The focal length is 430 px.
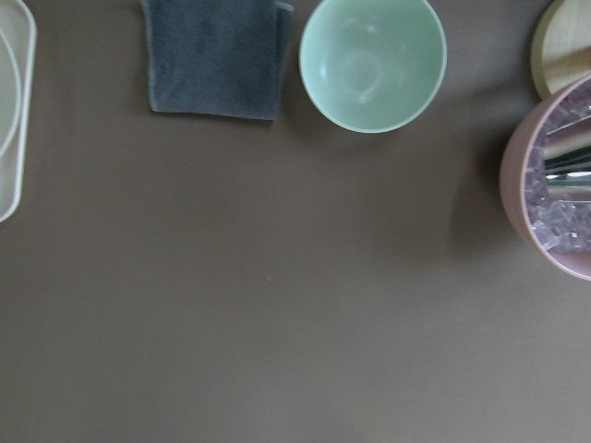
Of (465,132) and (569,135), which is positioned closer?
(569,135)

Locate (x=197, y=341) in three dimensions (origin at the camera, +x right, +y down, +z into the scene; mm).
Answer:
(-108, 132, 465)

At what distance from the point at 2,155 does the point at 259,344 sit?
32.1 centimetres

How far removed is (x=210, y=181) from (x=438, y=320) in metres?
0.302

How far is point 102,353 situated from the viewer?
45.6 centimetres

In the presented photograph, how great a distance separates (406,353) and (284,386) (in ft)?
0.477

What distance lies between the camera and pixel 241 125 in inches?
17.22

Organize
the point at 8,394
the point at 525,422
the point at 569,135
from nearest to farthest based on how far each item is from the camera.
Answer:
the point at 569,135
the point at 8,394
the point at 525,422

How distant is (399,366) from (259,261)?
8.14 inches

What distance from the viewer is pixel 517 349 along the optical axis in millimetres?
510

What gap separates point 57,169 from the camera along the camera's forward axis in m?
0.420

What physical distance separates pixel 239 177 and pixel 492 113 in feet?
0.927

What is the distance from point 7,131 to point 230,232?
0.765ft

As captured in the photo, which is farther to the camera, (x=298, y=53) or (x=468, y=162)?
(x=468, y=162)

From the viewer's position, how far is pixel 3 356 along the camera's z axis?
1.461ft

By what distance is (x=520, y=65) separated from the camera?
460mm

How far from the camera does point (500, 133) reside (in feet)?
1.537

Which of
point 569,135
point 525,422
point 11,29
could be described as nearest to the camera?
point 11,29

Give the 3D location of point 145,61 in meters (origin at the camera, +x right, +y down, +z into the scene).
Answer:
(-0.148, -0.156, 0.418)

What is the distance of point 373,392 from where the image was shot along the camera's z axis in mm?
498

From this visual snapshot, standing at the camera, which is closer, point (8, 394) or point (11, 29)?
point (11, 29)

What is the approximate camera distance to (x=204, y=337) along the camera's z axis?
1.528 feet

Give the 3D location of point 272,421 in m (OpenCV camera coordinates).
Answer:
(-0.027, 0.231, 0.489)
